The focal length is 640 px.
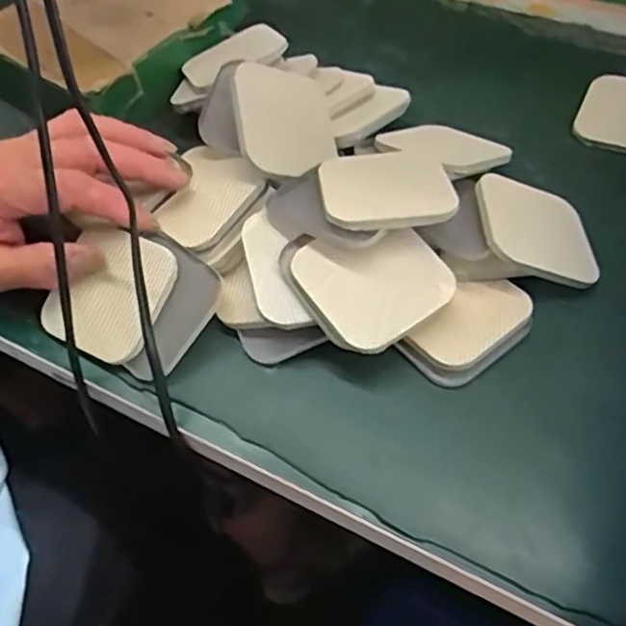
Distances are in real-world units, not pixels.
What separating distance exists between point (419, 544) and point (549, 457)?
7.1 centimetres

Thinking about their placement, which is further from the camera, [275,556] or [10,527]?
[275,556]

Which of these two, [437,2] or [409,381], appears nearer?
[409,381]

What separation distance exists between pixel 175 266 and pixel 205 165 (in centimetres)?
7.0

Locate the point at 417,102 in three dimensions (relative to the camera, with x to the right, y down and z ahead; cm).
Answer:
(6.9, -14.0, 42.8)

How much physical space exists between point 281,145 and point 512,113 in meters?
0.154

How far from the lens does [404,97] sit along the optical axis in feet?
1.316

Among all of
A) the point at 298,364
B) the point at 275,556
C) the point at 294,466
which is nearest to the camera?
the point at 294,466

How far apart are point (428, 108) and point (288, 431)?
0.242 meters

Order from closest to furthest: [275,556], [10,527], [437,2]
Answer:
1. [10,527]
2. [437,2]
3. [275,556]

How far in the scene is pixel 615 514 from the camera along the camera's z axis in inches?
10.44

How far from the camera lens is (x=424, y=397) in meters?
0.310

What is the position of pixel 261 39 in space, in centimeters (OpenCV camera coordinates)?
(-3.3, -17.7, 41.8)

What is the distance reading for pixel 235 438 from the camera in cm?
30.1

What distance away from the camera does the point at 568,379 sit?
30.7cm

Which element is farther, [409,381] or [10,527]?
[10,527]

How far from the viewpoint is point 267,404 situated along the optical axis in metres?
0.312

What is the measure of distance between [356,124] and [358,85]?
1.86 inches

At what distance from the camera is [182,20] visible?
43.1 centimetres

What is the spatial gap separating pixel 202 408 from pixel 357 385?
0.249 feet

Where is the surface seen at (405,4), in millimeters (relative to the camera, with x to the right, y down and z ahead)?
(74, -245, 511)

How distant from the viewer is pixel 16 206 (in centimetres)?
31.4

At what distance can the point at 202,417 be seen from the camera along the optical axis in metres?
0.308
